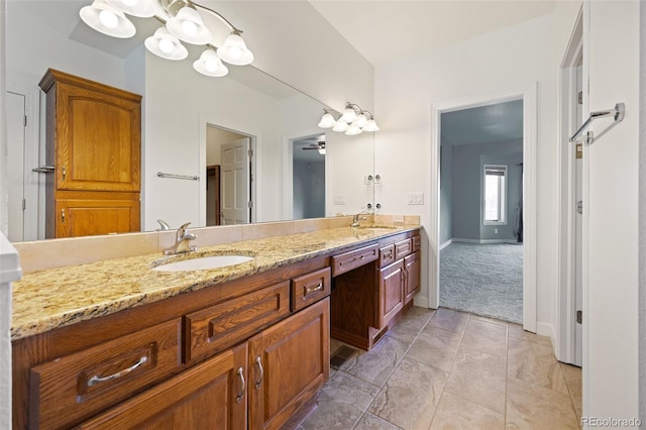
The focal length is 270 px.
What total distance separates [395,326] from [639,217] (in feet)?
5.96

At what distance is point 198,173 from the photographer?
57.0 inches

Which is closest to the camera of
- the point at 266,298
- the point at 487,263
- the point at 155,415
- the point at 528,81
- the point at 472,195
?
the point at 155,415

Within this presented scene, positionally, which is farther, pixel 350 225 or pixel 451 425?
pixel 350 225

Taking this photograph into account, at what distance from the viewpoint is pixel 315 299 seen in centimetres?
125

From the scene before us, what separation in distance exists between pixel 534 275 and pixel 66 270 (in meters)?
2.86

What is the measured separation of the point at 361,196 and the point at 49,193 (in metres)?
2.33

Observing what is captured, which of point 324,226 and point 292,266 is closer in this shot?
point 292,266

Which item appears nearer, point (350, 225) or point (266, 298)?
point (266, 298)

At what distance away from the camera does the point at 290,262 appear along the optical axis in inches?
42.8

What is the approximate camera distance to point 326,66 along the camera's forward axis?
2.33 m

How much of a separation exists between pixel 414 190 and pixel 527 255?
107cm

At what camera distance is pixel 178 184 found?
53.1 inches

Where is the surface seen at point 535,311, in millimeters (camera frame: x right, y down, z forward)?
(1684, 764, 2168)

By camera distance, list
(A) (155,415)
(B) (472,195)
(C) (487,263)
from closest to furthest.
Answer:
(A) (155,415) < (C) (487,263) < (B) (472,195)

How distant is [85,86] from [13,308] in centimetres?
85

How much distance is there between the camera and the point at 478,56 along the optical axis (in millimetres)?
2445

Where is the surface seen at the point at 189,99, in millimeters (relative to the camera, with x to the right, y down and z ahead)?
(-683, -590, 1397)

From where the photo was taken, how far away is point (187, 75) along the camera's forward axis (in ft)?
4.55

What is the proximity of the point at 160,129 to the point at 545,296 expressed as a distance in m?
2.84

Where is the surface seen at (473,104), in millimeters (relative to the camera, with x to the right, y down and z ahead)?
(1370, -1004, 2484)

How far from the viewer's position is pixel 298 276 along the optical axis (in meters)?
1.15

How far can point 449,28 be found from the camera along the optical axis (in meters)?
2.34
